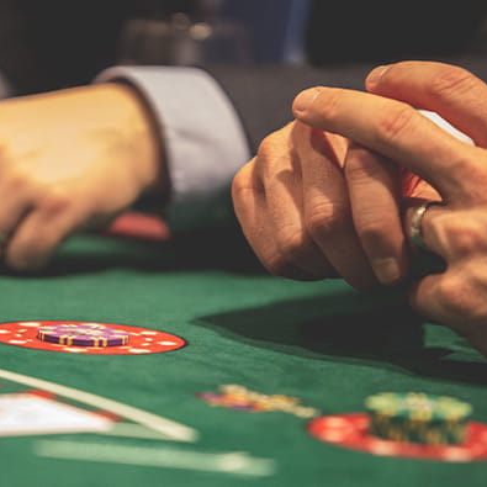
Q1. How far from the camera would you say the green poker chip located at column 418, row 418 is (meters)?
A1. 0.611 meters

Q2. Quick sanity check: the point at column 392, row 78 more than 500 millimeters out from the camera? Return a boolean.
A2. true

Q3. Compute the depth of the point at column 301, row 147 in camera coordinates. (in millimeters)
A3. 803 millimeters

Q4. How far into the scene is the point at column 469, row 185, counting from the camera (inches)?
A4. 28.6 inches

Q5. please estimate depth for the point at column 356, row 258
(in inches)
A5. 30.9 inches

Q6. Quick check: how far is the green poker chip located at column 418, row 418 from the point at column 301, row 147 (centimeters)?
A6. 22.6 centimeters

